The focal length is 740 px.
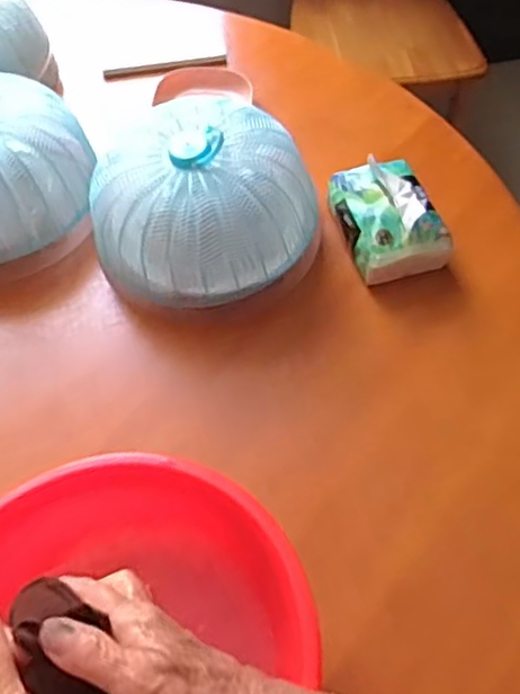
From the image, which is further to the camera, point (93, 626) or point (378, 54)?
point (378, 54)

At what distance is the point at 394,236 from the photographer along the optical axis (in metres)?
0.755

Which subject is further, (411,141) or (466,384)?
(411,141)

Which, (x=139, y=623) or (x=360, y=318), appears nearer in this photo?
(x=139, y=623)

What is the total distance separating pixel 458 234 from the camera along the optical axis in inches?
33.03

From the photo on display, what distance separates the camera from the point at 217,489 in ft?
1.902

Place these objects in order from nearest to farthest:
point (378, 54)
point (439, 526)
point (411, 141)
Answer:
point (439, 526)
point (411, 141)
point (378, 54)

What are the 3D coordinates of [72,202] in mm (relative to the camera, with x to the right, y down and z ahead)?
(-202, -159, 806)

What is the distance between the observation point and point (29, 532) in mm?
587

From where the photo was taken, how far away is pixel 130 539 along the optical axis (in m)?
0.594

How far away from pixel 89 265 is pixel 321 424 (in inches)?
12.10

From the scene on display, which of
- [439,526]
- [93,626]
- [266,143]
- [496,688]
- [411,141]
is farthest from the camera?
[411,141]

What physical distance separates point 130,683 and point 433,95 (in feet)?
4.446

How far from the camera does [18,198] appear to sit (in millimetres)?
761

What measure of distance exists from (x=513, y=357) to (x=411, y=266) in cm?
14.2

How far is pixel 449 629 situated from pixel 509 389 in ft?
0.726

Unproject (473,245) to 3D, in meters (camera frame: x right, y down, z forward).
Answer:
(0.246, -0.117, 0.823)

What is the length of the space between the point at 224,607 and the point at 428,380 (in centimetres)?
28.4

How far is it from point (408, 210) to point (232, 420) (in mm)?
284

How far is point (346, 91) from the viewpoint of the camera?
980 millimetres

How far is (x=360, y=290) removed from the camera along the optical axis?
79.1cm

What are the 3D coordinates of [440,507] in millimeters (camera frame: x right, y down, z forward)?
(165, 143, 684)

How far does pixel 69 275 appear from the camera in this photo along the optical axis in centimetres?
80.3
